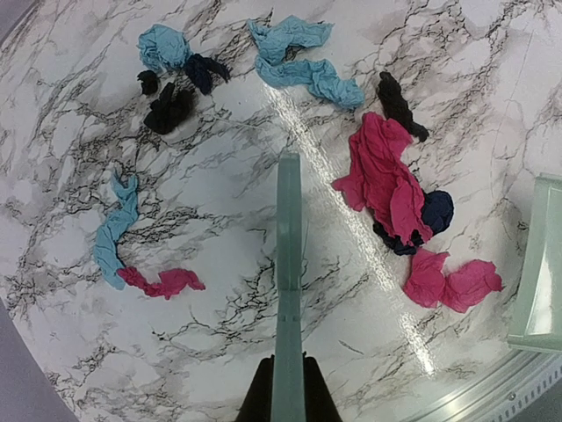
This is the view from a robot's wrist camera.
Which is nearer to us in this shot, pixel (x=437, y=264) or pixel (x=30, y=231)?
pixel (x=437, y=264)
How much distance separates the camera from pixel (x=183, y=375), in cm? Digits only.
26.7
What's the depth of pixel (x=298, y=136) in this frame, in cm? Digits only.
23.8
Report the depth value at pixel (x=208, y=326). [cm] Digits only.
25.9
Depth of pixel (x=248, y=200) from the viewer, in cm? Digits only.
24.5
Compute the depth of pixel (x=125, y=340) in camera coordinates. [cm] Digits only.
26.8
